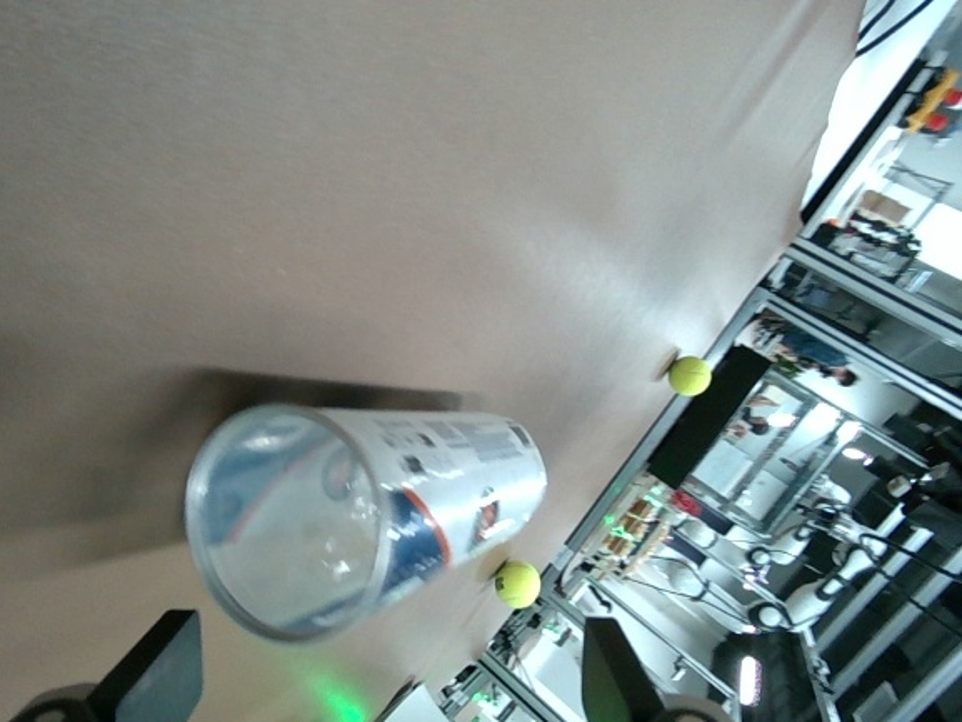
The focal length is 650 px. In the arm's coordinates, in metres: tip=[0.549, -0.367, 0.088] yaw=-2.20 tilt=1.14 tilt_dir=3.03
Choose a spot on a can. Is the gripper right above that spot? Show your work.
Can: pixel (370, 509)
Going straight down, the gripper lands at: (166, 433)
Offset right in the picture: about 0.032 m
Offset up in the picture: about -0.031 m
Picture right, in the arm's axes = (cos(yaw), sin(yaw)) = (cos(-2.20), sin(-2.20)) = (-0.589, -0.808)
Picture up, in the arm's axes = (-sin(yaw), cos(yaw)) = (0.808, -0.589)
Move = offset right * picture right + offset up * picture up = 0.032 * (-0.589, -0.808) + (-0.031) * (0.808, -0.589) = (-0.044, -0.008) m
Target = tip + move = (0.549, -0.367) + (-0.044, -0.008) = (0.505, -0.375) m
Distance to move = sqrt((-0.044)^2 + (-0.008)^2) = 0.045 m
Lined up (within 0.02 m)? 0.045 >= 0.02, so no
